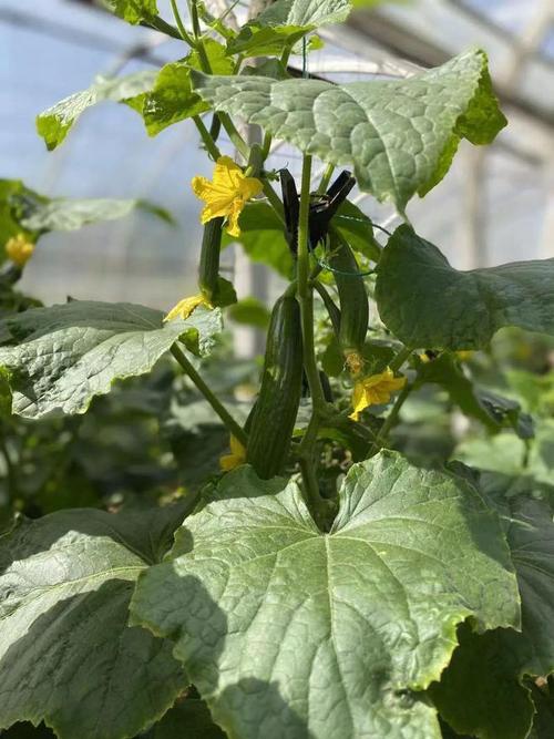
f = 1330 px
I'm wondering whether the yellow cucumber flower at x=226, y=193 is less wide than 7 centimeters.
A. Yes B. No
A
I'm wondering whether the young cucumber at x=277, y=391 is less wide than 5 centimeters.
A. Yes B. No
A
What's the distance from my viewpoint to the yellow cucumber flower at x=226, y=193?
A. 141 centimeters B. 90 centimeters
B
wondering how long the green leaf at x=371, y=120 is
A. 11 centimeters B. 7 centimeters C. 18 centimeters D. 28 centimeters
C
Depth of the plant stem at x=309, y=351 from the viewer?
A. 95 centimeters B. 160 centimeters C. 56 centimeters
A
What is the distance between the yellow cucumber flower at x=226, y=193 and the plant stem at x=309, y=351, measured point to point?
A. 9 centimeters B. 13 centimeters C. 19 centimeters D. 28 centimeters
B
